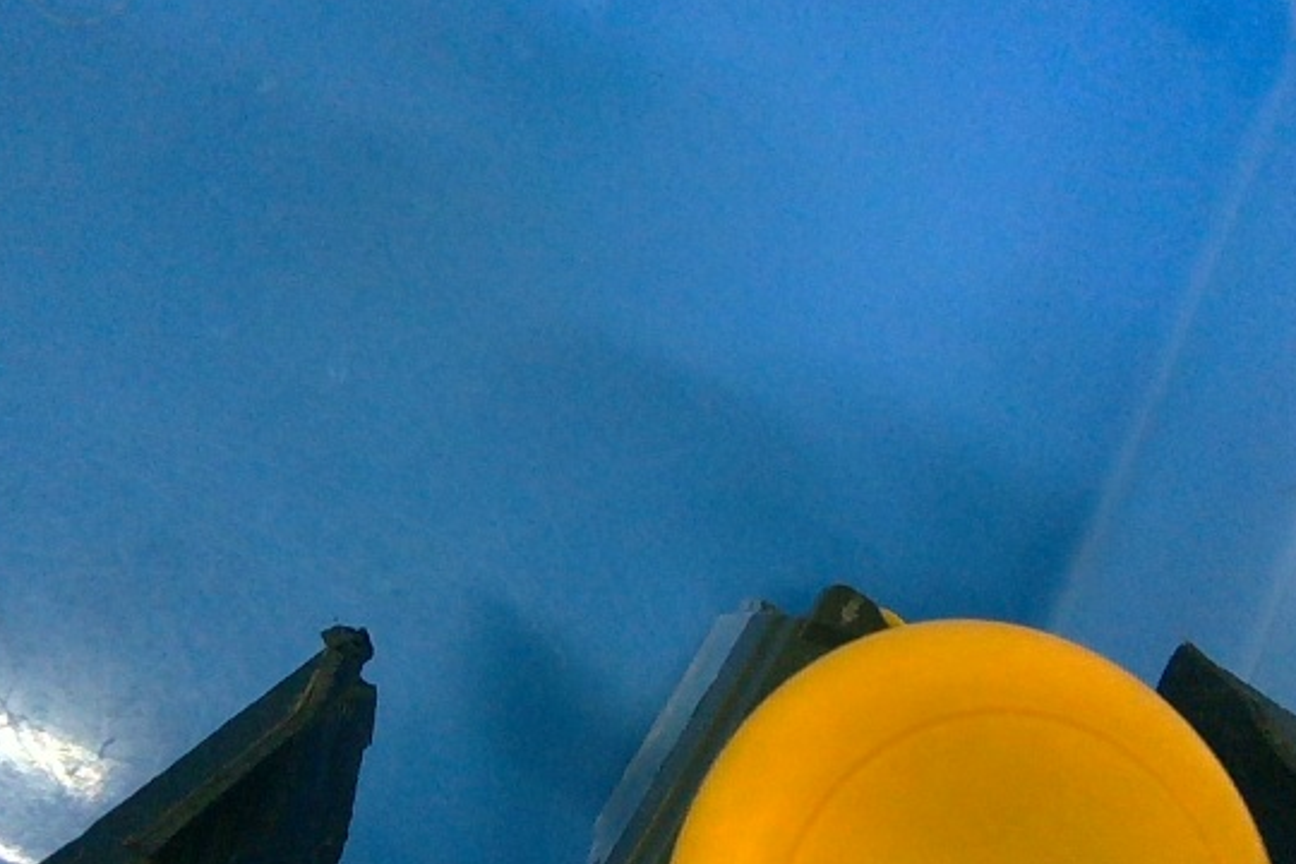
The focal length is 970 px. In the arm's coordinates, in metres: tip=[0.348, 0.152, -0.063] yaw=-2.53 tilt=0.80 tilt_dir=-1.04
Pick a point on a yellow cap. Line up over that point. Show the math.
Yellow cap: pixel (973, 824)
Spot straight below the gripper: (765, 682)
Gap right in the image ≈ 0.008 m
Gap up in the image ≈ -0.010 m
Image right, in the arm's axes = (cos(yaw), sin(yaw)) = (cos(-2.53), sin(-2.53)) = (-0.819, -0.574)
Image up, in the arm's axes = (-sin(yaw), cos(yaw)) = (0.574, -0.819)
Move = gap right × image right + gap up × image up = 0.008 × (-0.819, -0.574) + (-0.010) × (0.574, -0.819) = (-0.012, 0.004) m
New position = tip + move = (0.348, 0.152) + (-0.012, 0.004) = (0.336, 0.156) m
Length of the move = √((-0.012)² + 0.004²) = 0.013 m
Already lined up (within 0.02 m)? 0.013 < 0.02, so yes
